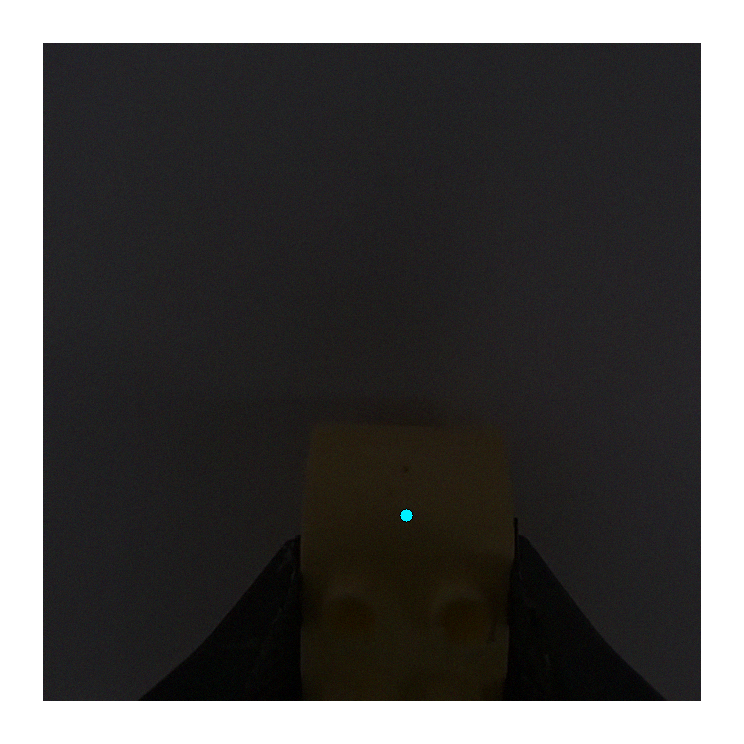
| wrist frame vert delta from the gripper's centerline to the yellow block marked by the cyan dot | up: 17 mm |
